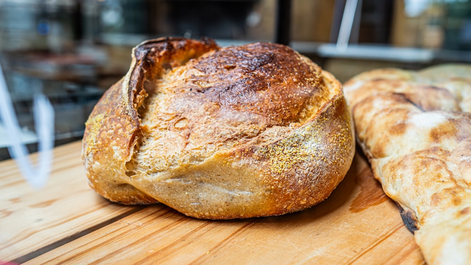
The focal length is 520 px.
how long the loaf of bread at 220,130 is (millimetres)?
230
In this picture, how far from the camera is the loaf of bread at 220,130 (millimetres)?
434
